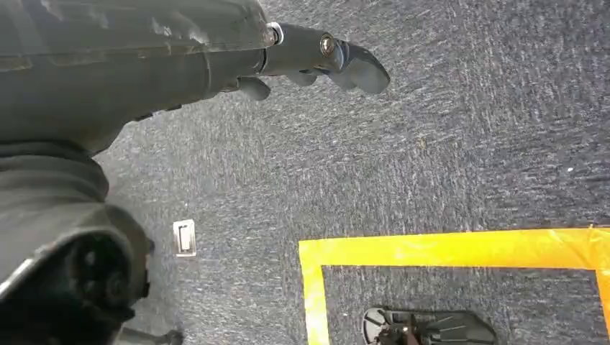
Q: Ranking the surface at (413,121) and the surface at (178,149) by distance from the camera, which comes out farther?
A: the surface at (178,149)
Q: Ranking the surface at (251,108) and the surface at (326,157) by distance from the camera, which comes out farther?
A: the surface at (251,108)
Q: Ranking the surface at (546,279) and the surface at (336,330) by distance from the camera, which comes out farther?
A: the surface at (336,330)
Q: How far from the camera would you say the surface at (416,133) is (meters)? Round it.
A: 0.60 meters
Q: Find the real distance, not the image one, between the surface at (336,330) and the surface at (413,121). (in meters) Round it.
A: 0.49 meters
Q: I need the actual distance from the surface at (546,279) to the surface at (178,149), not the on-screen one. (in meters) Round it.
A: 1.05 meters
